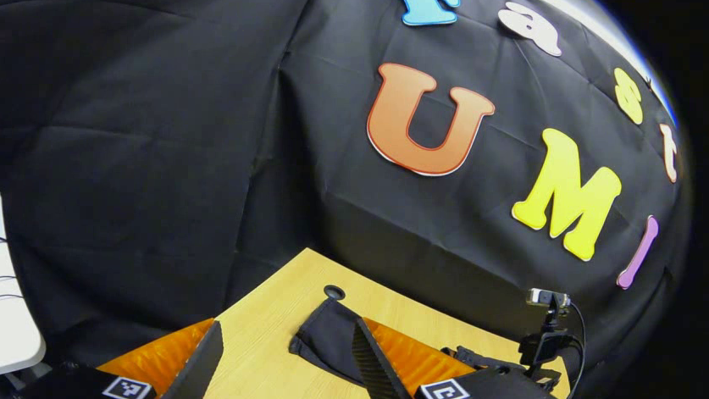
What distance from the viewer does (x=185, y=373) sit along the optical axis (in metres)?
0.068

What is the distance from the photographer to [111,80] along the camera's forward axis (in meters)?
0.333

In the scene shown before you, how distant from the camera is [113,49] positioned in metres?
0.302

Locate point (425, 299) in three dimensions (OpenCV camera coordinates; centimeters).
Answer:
(21.2, 30.8, 69.7)

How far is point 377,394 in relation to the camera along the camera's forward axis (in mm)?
92

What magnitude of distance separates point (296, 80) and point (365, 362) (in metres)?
0.748

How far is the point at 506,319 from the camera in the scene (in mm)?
638

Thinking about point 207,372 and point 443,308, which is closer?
point 207,372

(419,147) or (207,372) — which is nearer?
(207,372)

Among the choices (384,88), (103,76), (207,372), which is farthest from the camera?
(384,88)

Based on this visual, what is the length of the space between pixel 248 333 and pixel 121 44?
2.279 ft

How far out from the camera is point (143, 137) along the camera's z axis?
450 mm

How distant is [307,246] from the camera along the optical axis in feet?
2.579

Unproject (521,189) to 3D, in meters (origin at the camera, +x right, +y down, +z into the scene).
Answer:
(0.442, -0.038, 0.614)

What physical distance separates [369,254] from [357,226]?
0.093 metres

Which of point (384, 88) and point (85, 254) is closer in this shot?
point (85, 254)

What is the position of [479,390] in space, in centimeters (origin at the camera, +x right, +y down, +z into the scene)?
(4.8, 7.0, 6.3)

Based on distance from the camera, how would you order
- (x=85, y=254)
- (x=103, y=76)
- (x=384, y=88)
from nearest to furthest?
(x=103, y=76) < (x=85, y=254) < (x=384, y=88)

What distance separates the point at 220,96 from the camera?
0.569 meters

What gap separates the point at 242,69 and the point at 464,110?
0.579 meters

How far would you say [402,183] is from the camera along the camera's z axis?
2.239 ft

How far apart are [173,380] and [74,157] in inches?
23.33

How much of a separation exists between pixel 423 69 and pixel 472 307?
0.746 meters
